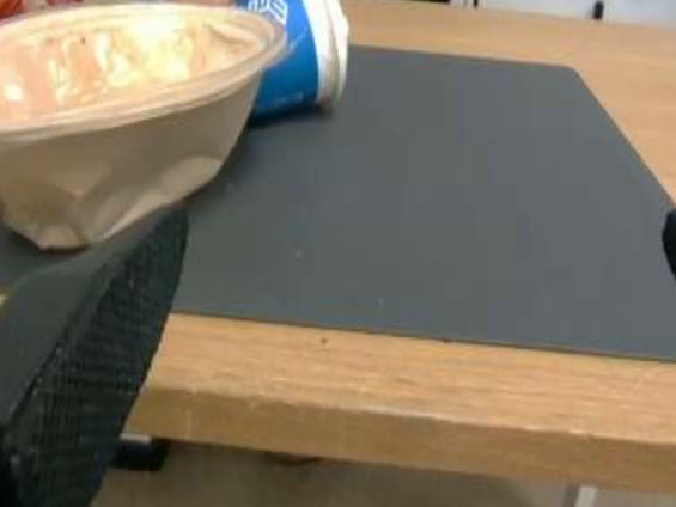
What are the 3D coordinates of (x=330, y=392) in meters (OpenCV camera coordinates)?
(-0.002, 0.038, 0.214)

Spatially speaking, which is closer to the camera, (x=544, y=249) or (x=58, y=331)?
(x=58, y=331)

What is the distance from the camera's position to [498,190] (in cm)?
33.7

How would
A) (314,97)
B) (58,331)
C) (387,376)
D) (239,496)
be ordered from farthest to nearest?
(239,496), (314,97), (387,376), (58,331)

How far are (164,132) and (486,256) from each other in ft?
0.515

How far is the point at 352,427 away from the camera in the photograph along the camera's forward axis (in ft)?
0.685

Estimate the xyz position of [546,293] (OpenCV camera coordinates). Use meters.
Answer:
(0.095, 0.014, 0.262)

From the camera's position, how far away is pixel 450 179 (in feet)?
1.137

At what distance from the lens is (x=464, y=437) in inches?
8.09

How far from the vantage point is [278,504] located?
109.6cm

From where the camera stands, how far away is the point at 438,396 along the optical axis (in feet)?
0.699

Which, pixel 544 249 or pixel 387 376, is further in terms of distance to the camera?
pixel 544 249

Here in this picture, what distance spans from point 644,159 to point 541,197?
10.2 cm

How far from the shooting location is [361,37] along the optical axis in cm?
59.3

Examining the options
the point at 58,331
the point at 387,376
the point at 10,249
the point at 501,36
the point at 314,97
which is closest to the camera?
the point at 58,331

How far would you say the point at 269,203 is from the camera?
12.49 inches

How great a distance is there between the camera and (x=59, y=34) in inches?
13.03

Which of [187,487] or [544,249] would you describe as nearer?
[544,249]

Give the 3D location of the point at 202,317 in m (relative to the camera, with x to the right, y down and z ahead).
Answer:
(-0.055, 0.019, 0.246)

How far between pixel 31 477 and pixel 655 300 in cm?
26.0

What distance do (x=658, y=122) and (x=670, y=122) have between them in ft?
0.034

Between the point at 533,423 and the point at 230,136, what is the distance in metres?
0.182

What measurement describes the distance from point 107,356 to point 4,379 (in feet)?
0.055
